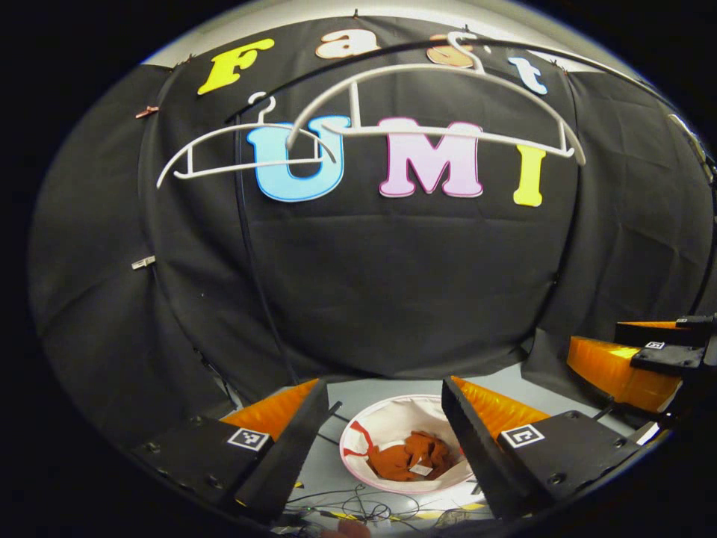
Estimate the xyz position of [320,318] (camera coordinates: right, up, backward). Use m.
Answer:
(-0.145, -0.212, -0.880)

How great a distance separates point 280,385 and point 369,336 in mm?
629

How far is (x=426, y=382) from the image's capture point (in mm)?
1009

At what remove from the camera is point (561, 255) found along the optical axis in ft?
2.639

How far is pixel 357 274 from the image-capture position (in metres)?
0.800

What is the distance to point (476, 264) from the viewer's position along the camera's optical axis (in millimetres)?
801

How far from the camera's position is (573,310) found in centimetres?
76.5

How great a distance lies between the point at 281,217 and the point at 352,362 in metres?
0.742

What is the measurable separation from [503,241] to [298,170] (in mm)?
767

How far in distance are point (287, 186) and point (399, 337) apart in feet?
2.514

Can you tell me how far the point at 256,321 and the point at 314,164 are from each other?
2.379ft

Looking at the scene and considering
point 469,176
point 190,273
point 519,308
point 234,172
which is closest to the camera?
point 234,172

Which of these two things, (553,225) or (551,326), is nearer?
(553,225)

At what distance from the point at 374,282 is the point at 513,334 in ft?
2.764

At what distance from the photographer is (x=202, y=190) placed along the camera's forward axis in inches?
26.10

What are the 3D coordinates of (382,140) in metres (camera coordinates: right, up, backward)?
(0.060, 0.437, -0.614)

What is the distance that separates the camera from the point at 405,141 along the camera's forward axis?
61.8cm

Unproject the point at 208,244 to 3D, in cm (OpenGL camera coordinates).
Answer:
(-55.8, 10.3, -75.2)

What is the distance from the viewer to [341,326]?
899 mm

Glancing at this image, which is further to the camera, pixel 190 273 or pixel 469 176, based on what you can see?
pixel 190 273

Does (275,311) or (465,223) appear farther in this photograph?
(275,311)

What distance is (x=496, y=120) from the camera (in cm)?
57.2

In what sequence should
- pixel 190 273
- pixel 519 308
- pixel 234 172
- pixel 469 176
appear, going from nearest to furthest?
pixel 234 172 < pixel 469 176 < pixel 190 273 < pixel 519 308
